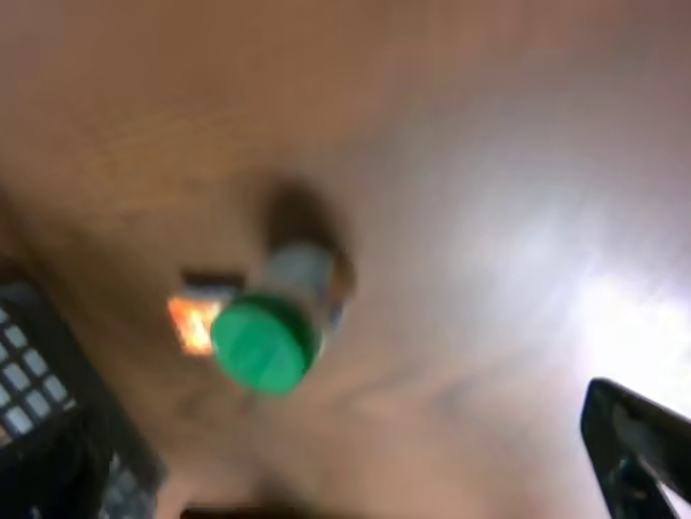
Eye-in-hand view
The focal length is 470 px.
distance from camera to the spot at pixel 88,385 (inches)	21.4
greater camera distance (the spot at pixel 141,413, the spot at pixel 464,364)	spot at pixel 141,413
deeper of the spot at pixel 536,105 and the spot at pixel 170,291	spot at pixel 170,291
the spot at pixel 611,133 range from camera (inches)	9.1
the spot at pixel 464,364 → the spot at pixel 514,319 length (inches)	2.1
Euclidean distance the spot at pixel 536,105 to the spot at pixel 141,413 (inches)	21.0
spatial distance the spot at pixel 170,291 to the spot at pixel 88,385 (inches)	8.7
the spot at pixel 514,319 camera distance (inches)	11.7
